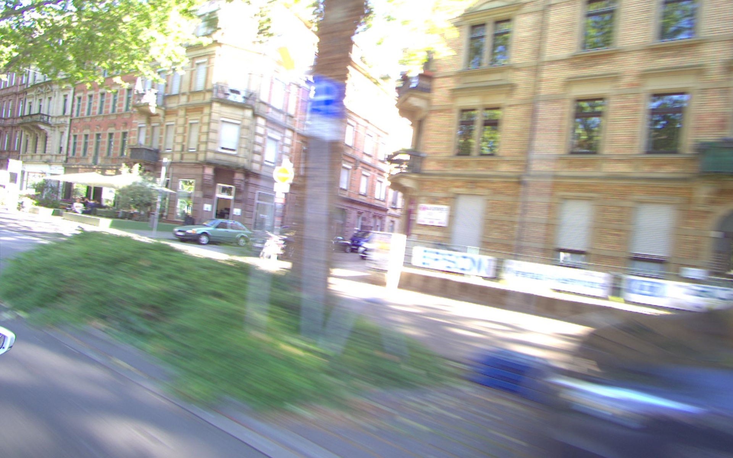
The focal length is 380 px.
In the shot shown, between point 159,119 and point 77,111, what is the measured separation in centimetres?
1454

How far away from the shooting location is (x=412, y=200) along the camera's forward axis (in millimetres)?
18590

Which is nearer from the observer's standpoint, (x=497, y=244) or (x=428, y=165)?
(x=497, y=244)

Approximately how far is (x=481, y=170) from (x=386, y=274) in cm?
781

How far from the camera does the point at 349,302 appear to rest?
25.2ft

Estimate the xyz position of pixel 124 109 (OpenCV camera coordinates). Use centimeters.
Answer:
(-2016, -1030, 3113)

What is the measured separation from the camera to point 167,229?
73.1 feet

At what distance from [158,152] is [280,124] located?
28.6 meters

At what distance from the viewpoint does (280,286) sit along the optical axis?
4.52 meters

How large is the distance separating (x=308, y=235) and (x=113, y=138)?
35066 millimetres

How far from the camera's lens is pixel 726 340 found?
2.04m

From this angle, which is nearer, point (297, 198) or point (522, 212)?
point (297, 198)

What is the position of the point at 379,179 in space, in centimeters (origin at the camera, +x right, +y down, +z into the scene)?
(119, -611, 4020)

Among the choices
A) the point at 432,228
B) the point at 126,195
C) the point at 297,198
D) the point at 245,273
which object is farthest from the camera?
the point at 126,195

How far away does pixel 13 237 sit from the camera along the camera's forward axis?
11.7 metres

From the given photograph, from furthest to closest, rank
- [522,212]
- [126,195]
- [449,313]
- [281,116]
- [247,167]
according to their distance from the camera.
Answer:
1. [247,167]
2. [126,195]
3. [522,212]
4. [449,313]
5. [281,116]

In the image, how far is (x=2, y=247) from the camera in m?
9.49

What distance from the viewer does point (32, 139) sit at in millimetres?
40140

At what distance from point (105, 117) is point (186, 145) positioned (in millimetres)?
12725

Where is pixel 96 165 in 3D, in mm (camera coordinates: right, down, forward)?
(-23858, -6235, 33044)

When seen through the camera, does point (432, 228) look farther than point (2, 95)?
No

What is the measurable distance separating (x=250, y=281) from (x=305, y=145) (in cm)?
185

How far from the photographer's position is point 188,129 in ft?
85.5
